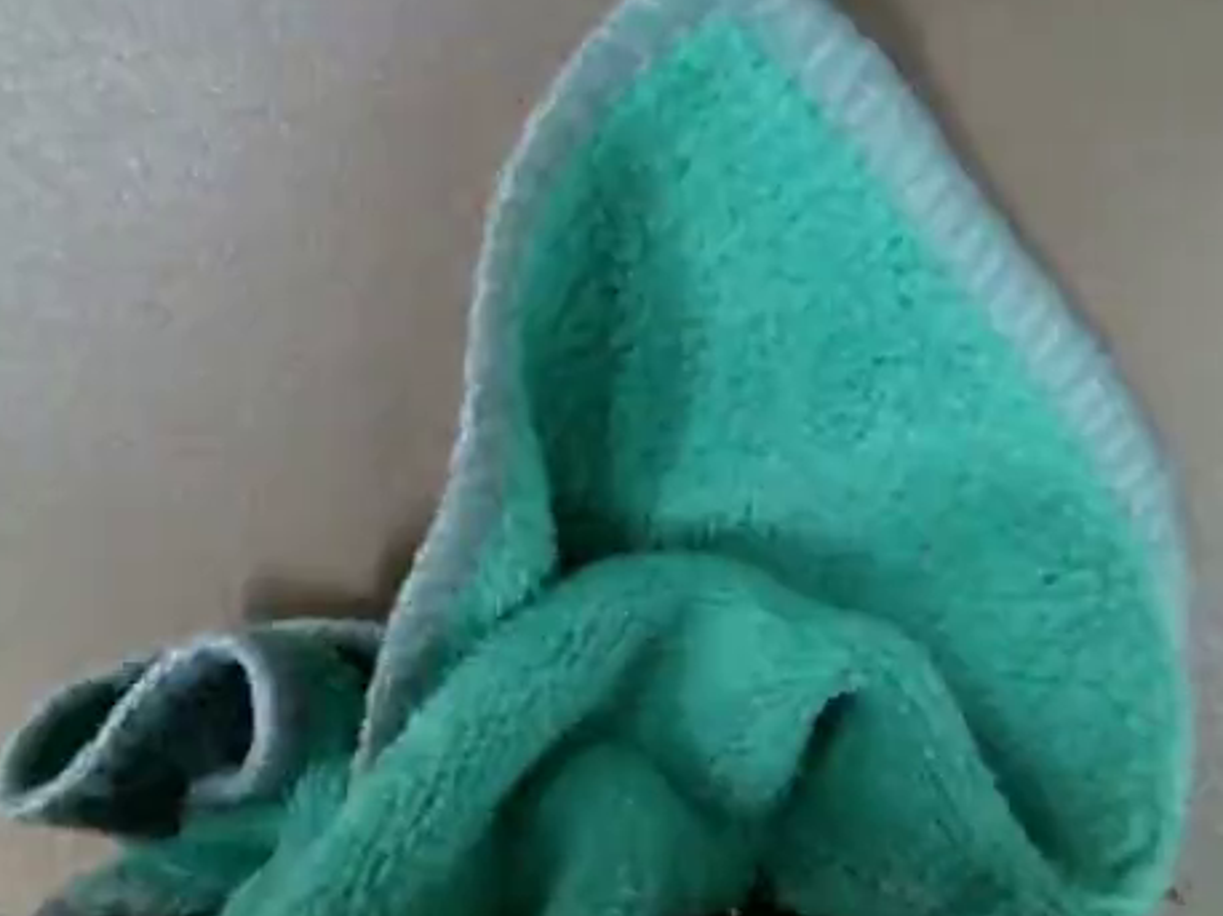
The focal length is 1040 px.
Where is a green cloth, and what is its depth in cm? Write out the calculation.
Pixel: (791, 602)
Opposite edges: (446, 490), (1152, 907)
Size in the image = √((1152 − 446)² + (907 − 490)²) = 820 px
Real size ≈ 7.2 cm
Distance from the camera = focal length × real size / size in the image = 1040 × 7.2 / 820 = 9.1 cm
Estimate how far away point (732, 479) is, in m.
0.093
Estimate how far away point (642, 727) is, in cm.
9.3
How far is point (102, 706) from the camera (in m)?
0.129
